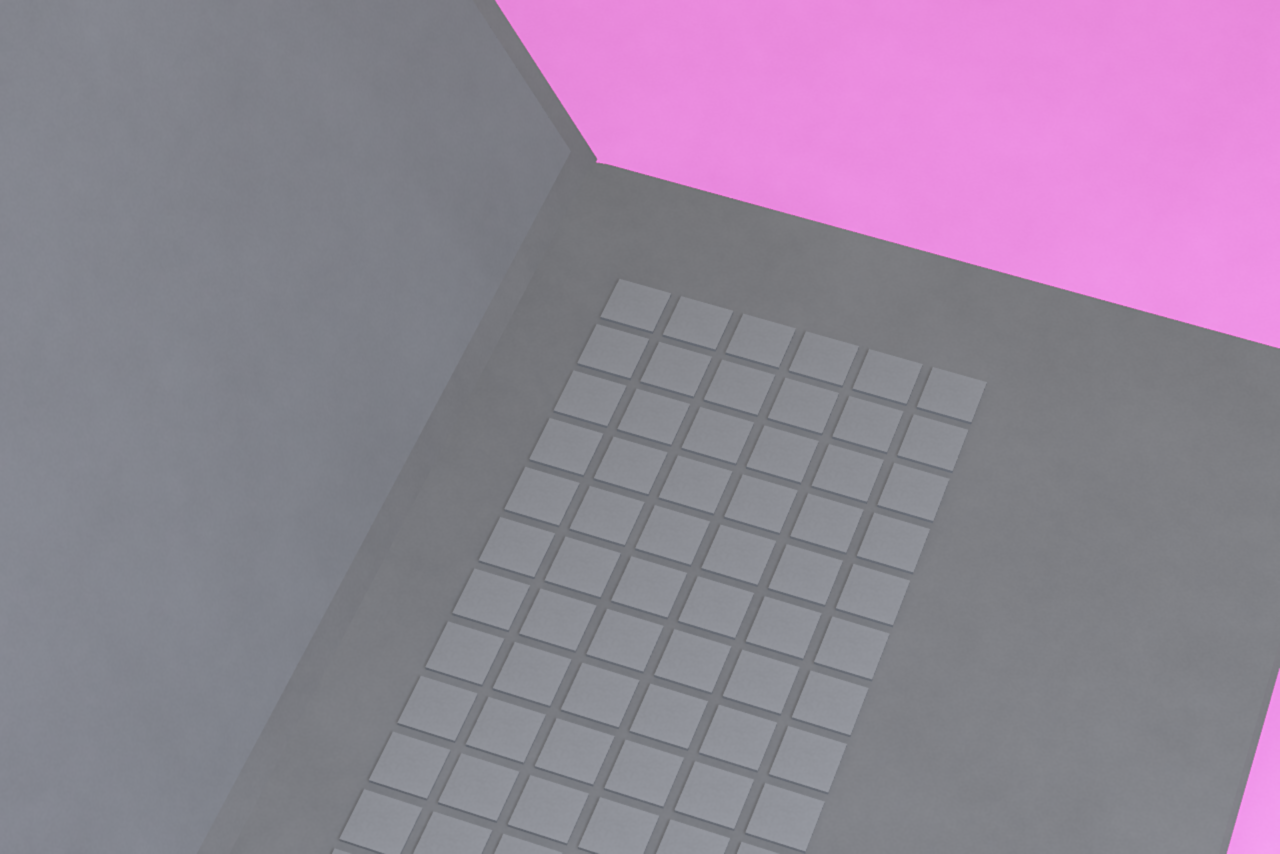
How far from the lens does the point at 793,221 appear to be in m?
0.957

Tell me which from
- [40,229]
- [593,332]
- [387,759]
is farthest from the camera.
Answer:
[593,332]

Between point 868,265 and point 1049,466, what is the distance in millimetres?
89

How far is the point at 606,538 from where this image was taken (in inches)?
34.50

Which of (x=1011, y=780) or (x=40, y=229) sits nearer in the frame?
(x=40, y=229)

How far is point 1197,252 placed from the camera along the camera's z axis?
97.0 centimetres

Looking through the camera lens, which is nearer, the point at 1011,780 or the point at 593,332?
the point at 1011,780

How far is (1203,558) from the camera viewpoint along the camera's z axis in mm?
879

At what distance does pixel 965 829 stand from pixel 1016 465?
12.2 centimetres

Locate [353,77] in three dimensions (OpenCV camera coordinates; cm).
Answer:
(-7.8, -9.5, 88.1)

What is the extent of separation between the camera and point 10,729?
75.3cm

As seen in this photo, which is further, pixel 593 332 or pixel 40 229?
pixel 593 332

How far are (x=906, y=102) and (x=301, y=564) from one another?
275mm

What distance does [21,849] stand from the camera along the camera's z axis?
75.1 centimetres

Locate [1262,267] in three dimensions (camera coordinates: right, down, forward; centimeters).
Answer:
(18.6, -4.8, 96.6)

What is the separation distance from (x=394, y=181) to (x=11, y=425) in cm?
16.6

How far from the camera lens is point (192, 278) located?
2.690 ft

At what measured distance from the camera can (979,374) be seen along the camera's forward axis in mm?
920

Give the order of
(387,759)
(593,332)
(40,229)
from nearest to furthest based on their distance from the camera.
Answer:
(40,229) → (387,759) → (593,332)

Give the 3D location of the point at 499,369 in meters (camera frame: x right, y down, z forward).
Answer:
(-0.040, -0.016, 0.916)

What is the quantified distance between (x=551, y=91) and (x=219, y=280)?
0.165m

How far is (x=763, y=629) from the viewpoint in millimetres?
858

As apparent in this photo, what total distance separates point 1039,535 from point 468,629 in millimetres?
159
